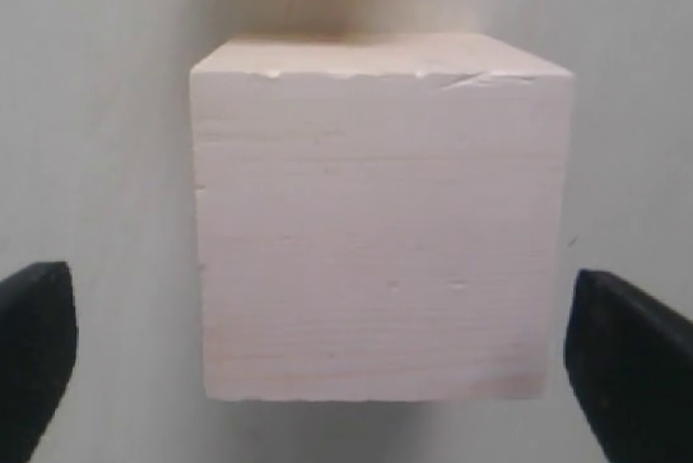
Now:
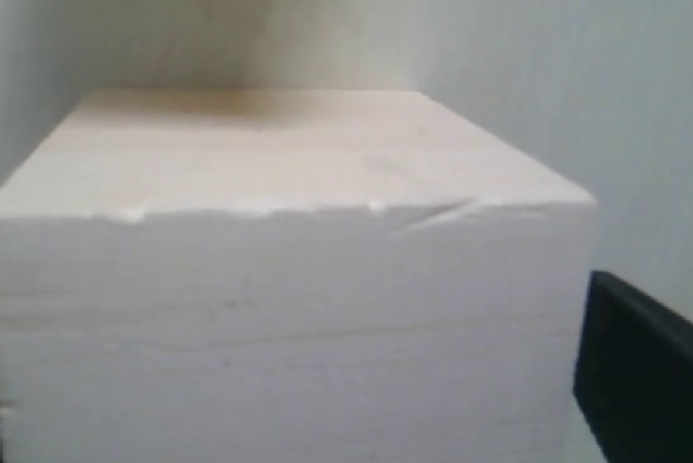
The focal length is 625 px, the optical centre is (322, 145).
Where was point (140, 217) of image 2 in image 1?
[277, 74]
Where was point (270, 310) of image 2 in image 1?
[353, 138]
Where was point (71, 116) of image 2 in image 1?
[230, 41]
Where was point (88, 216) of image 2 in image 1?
[249, 73]
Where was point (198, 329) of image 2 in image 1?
[309, 147]
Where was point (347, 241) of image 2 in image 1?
[401, 96]
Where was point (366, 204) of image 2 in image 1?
[414, 73]
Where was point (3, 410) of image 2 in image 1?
[198, 191]
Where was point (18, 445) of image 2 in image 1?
[206, 213]
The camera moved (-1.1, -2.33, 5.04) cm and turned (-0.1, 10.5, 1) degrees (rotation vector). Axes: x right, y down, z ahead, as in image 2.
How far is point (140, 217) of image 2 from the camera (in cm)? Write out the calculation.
Same point in image 1: (277, 74)
Lens distortion: small
With the camera's turn undone = (277, 74) rotated by (0.1, -10.5, -1) degrees = (158, 73)
Parallax in y = 73 - 217 = -144 px
Pixels from centre = 73 - 145 = -72 px
Depth = (focal length * move down - pixels from centre * move ahead) / parallax = (625 * (-2.33) - (-72) * 5.04) / (-144) = (-1456.25 - (-362.88)) / (-144) = -1093.37 / (-144) = 7.6 cm
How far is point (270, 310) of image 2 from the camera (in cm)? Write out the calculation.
Same point in image 1: (353, 138)
Lens distortion: small
With the camera's turn undone = (353, 138) rotated by (0.1, -10.5, -1) degrees = (238, 137)
Parallax in y = 137 - 310 = -173 px
Pixels from centre = 137 - 145 = -8 px
Depth = (focal length * move down - pixels from centre * move ahead) / parallax = (625 * (-2.33) - (-8) * 5.04) / (-173) = (-1456.25 - (-40.32)) / (-173) = -1415.93 / (-173) = 8.2 cm
